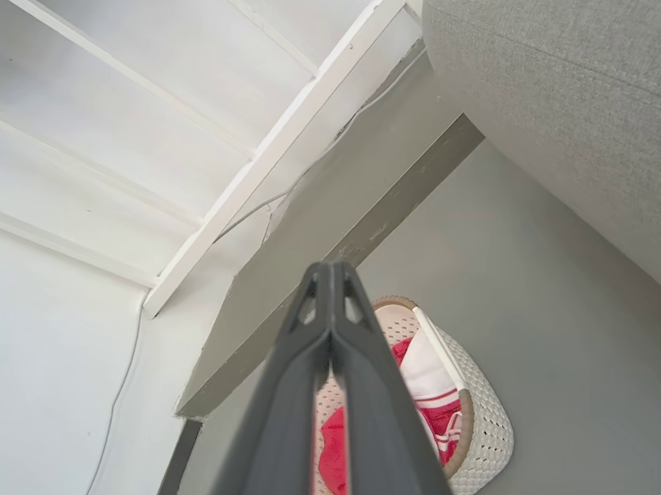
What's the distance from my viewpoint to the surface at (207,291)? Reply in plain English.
I'd say 102.4 centimeters.
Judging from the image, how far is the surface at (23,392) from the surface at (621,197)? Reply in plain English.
It comes to 100.8 centimeters.
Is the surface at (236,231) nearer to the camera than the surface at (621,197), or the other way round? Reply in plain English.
The surface at (621,197) sits closer.
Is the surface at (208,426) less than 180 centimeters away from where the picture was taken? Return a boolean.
True
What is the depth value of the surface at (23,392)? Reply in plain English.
The surface at (23,392) sits about 76.2 centimeters away.
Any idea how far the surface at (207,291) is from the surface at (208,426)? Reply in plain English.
33.4 centimeters
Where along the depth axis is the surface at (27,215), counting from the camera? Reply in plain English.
78.1 centimeters, roughly.
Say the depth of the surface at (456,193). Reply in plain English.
That's 68.5 centimeters.
